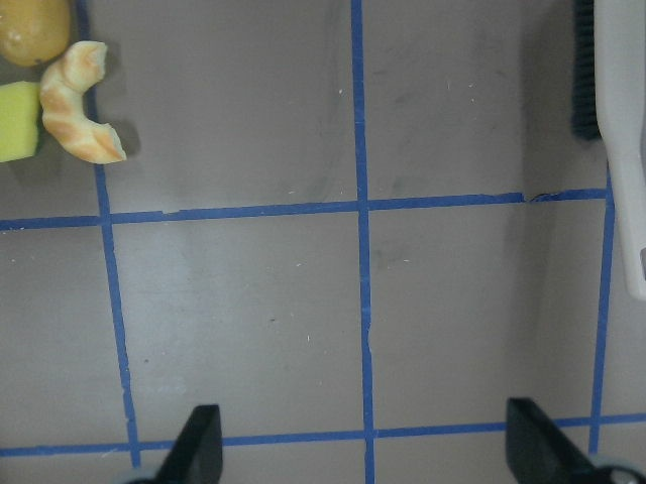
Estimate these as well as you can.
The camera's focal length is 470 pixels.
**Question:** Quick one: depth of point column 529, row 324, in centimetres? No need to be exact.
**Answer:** Around 47 cm.

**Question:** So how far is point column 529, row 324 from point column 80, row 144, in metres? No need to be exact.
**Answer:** Around 0.46 m.

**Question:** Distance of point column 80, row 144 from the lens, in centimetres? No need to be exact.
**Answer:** Around 41 cm.

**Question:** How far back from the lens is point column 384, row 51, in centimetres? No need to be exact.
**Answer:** Around 42 cm.

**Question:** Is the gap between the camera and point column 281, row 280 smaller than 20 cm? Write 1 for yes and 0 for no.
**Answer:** 0

